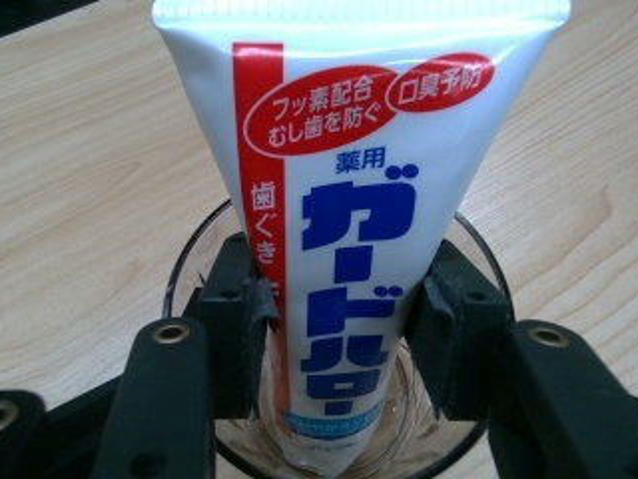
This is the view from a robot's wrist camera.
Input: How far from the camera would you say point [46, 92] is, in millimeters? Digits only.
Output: 274
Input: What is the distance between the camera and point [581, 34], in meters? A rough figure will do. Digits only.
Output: 0.30
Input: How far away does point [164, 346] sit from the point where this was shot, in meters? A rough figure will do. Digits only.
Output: 0.07
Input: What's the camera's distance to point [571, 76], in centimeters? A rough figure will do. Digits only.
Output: 28
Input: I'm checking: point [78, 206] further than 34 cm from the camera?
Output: no
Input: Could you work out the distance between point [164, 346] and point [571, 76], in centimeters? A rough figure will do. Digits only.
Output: 30
